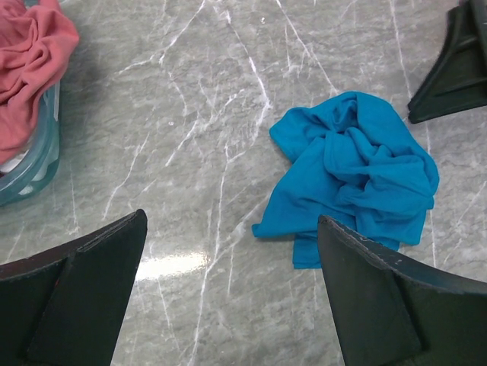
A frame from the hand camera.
(1) Moving left or right — which one takes the gripper toward the blue cloth near (361,171)?
(A) right
(B) left
Solution: A
(2) For the magenta cloth near (39,38) to end up at the blue cloth near (361,171), does it shift right or left?
(A) right
(B) left
Solution: A
(3) In the image, to move the blue cloth near (361,171) to the magenta cloth near (39,38), is the direction down or up?
(A) up
(B) down
Solution: A
